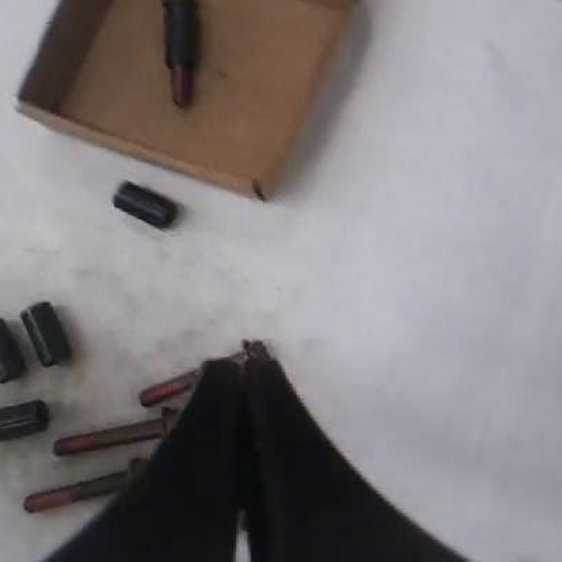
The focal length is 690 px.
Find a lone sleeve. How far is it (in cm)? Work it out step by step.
Pixel: (145, 205)
Edge pixels: (117, 191), (175, 220)
Span in the image = √((175 − 117)² + (220 − 191)²) = 65 px
Real span ≈ 3.8 cm
Distance from the camera = focal length × real span ÷ span in the image = 690 × 3.8 ÷ 65 = 40.3 cm
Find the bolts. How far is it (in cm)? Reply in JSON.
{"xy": [111, 440], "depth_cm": 38.2}
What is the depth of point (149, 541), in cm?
6.6
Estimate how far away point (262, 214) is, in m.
0.404
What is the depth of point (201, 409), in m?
0.096
